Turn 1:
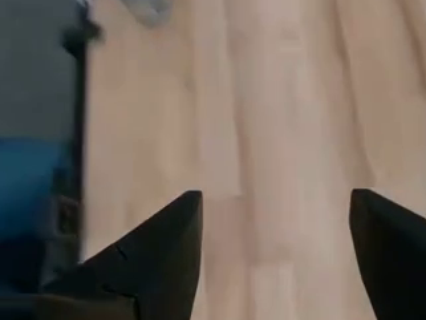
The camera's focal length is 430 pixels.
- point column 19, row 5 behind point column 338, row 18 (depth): 127.6 cm.
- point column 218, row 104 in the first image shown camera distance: 51.5 cm.
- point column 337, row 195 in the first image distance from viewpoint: 44.9 cm.
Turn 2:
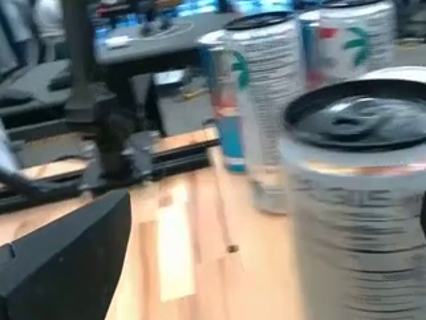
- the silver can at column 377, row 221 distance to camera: 11.6 cm.
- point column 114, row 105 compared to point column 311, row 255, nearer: Point column 311, row 255.
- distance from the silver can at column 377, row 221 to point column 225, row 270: 43.2 cm.
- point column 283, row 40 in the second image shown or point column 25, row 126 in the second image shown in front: Point column 283, row 40 in the second image shown.
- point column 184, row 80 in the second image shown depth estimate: 391.1 cm.
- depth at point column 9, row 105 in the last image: 117.3 cm.
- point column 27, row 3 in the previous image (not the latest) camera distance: 173.5 cm.
